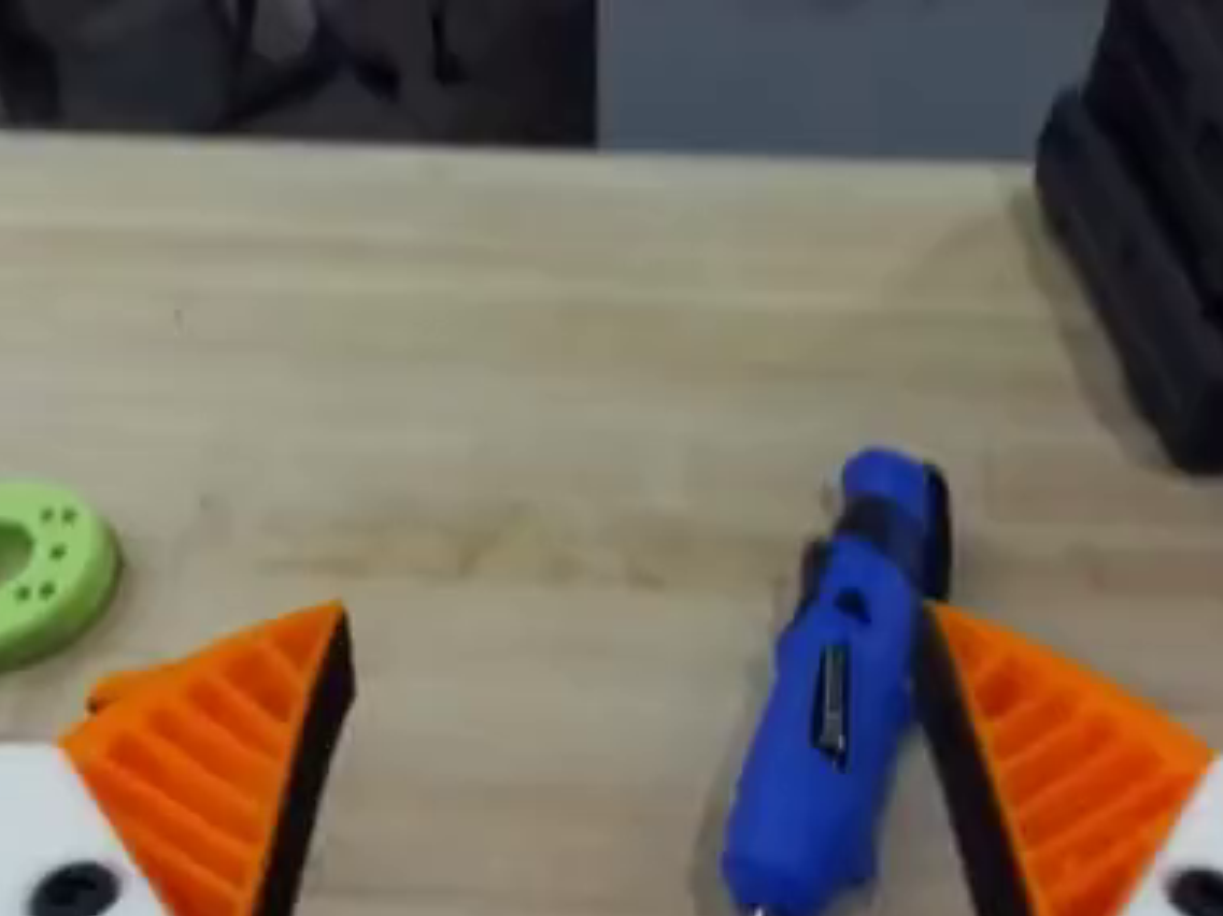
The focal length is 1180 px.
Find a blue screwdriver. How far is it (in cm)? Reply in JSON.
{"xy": [840, 711], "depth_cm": 39.1}
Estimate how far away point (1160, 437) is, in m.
0.524
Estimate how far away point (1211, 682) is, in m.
0.451
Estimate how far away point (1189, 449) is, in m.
0.506
